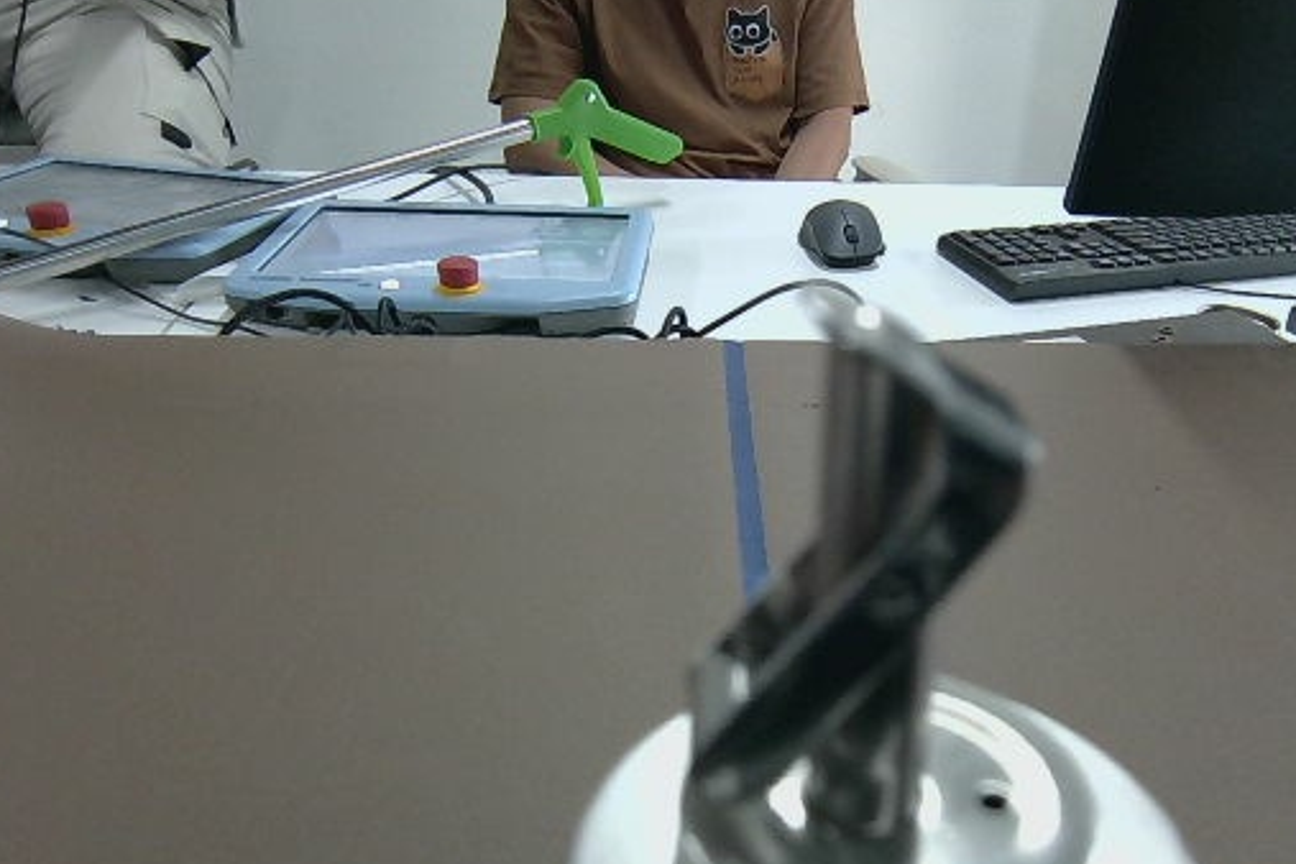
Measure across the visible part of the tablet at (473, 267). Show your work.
Actual size ≈ 30.0 cm
Edge pixels: (239, 261), (643, 273)
Size in pixels = sqrt((643 - 239)^2 + (273 - 261)^2) = 404 px
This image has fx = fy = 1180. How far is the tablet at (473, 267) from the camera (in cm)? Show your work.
Depth = focal length * actual size / size in pixels = 1180 * 30.0 / 404 = 87.6 cm
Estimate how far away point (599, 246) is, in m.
0.948
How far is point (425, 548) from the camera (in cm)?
43.3
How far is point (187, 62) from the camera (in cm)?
135.6
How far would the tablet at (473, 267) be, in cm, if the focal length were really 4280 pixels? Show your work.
Depth = focal length * actual size / size in pixels = 4280 * 30.0 / 404 = 317.8 cm
